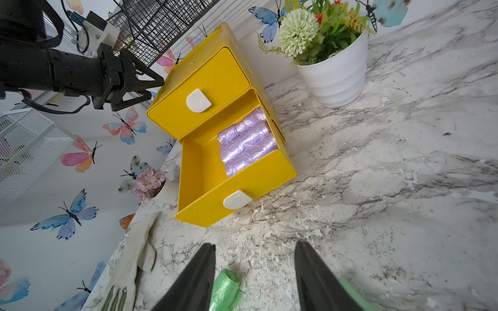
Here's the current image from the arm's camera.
**Question:** Does the pulled-out drawer at (199, 166) lie on the left-hand or right-hand side of the gripper?
A. left B. right
**Answer:** A. left

**Question:** i need the depth for the pulled-out drawer at (199, 166)
A. 751 millimeters B. 371 millimeters
**Answer:** B. 371 millimeters

